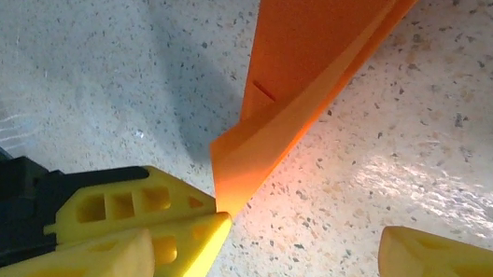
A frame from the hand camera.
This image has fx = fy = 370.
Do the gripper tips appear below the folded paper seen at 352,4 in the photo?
Yes.
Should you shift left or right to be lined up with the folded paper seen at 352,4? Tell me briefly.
right
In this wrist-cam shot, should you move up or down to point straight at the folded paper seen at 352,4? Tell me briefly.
That's a move up.
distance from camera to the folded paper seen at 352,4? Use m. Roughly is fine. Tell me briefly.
Roughly 0.13 metres.
